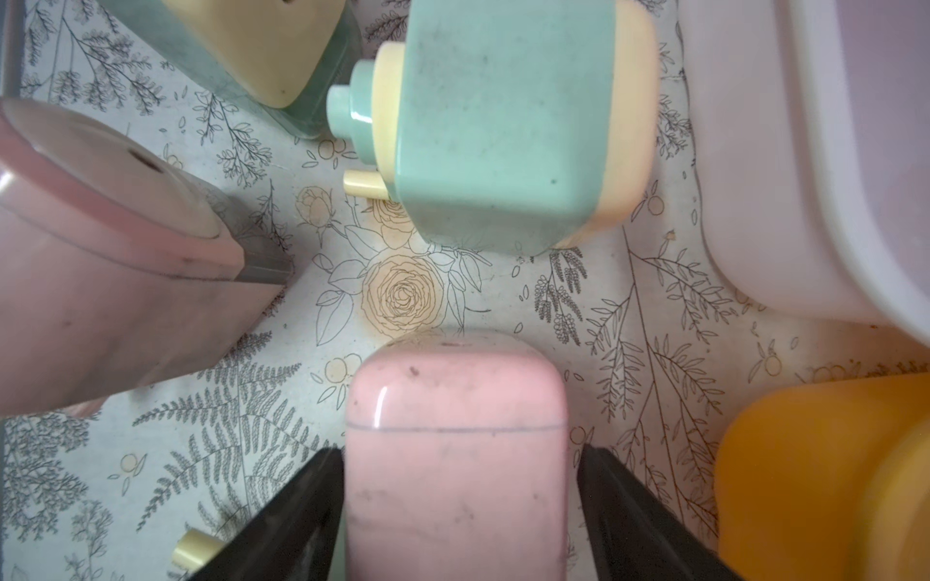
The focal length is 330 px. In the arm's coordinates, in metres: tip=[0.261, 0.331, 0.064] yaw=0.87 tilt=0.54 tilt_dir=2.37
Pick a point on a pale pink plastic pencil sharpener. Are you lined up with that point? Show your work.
Pale pink plastic pencil sharpener: at (456, 402)
Where the gripper would land: (461, 471)
Offset right in the picture: about -0.003 m
Offset up in the picture: about 0.025 m
Picture right, in the arm's axes = (cos(yaw), sin(yaw)) = (cos(0.87), sin(0.87)) = (0.645, 0.764)
Picture up, in the arm's axes = (-sin(yaw), cos(yaw)) = (-0.764, 0.645)
Move = offset right * picture right + offset up * picture up = -0.003 * (0.645, 0.764) + 0.025 * (-0.764, 0.645) = (-0.021, 0.014) m
Goal = tip + move = (0.261, 0.331) + (-0.021, 0.014) = (0.240, 0.345) m
Length of the move = sqrt((-0.021)^2 + 0.014^2) = 0.025 m
Lined up (within 0.02 m)? 0.025 >= 0.02, so no
